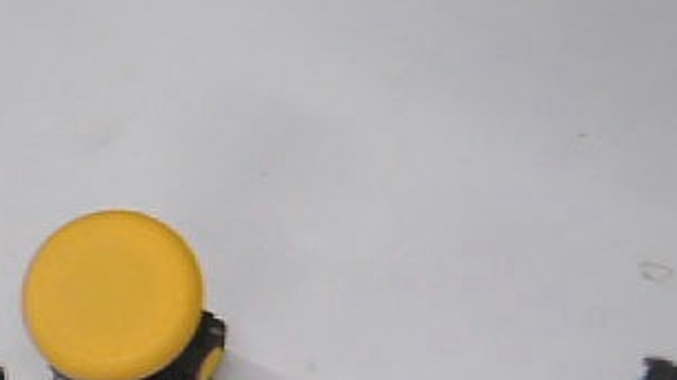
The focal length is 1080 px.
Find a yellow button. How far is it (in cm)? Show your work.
Position in the image: (113, 284)
Edges: (34, 337), (195, 256)
Apparent size = √((195 − 34)² + (337 − 256)²) = 180 px
Physical size ≈ 3.7 cm
Distance from the camera = focal length × physical size ÷ apparent size = 1080 × 3.7 ÷ 180 = 22.2 cm
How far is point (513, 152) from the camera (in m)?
0.329
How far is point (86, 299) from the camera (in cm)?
22.6
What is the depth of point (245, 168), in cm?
32.4
